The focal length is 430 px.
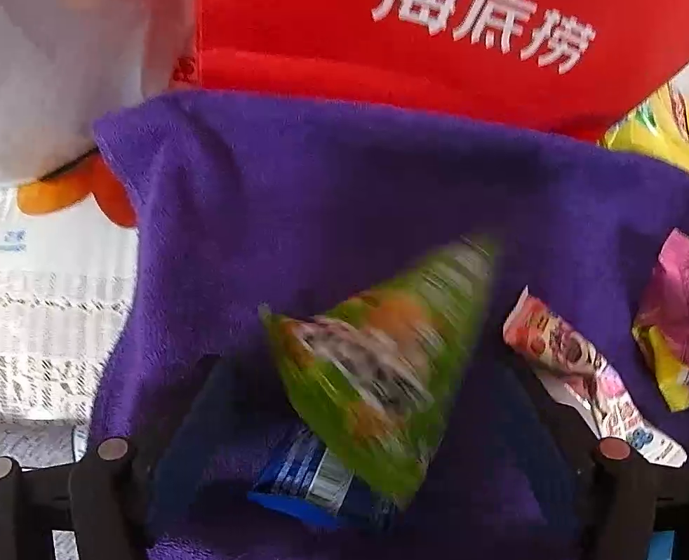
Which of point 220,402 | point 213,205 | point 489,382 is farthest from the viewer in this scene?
point 489,382

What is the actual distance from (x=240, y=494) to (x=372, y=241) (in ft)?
0.37

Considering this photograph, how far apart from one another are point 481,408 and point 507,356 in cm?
2.8

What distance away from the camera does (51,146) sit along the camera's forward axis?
14.5 cm

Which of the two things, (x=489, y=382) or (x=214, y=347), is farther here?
(x=489, y=382)

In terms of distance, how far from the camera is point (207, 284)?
144mm

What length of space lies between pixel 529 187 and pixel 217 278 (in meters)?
0.16

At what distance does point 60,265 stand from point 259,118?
105 mm

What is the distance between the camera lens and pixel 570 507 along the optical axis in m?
0.07

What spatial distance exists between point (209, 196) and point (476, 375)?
0.422 ft

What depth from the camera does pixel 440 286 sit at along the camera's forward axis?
5.46 inches

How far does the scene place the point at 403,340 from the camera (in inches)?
4.89

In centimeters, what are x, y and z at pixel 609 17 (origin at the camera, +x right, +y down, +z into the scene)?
(10.9, -10.7, 12.9)

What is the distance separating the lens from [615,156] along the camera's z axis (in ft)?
0.71

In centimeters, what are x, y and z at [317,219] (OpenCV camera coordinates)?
(-1.1, -2.5, 17.7)

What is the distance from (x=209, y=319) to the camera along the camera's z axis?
0.14 meters

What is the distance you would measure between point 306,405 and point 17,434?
113 millimetres

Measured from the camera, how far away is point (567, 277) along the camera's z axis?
0.21 metres

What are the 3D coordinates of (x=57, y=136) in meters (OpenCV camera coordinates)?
(-0.119, -0.056, 0.143)

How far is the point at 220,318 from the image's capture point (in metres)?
0.14

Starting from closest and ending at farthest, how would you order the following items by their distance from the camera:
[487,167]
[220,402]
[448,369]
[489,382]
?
[220,402], [448,369], [489,382], [487,167]

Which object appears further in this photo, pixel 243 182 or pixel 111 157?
pixel 243 182

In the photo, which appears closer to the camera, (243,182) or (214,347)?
(214,347)
